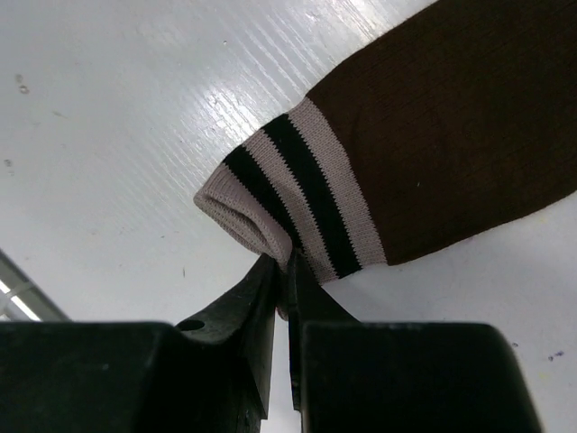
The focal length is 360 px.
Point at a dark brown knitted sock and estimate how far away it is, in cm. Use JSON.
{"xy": [437, 137], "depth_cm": 12.8}
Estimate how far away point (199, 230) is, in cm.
16.4
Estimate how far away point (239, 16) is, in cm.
13.6
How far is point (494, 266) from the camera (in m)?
0.141
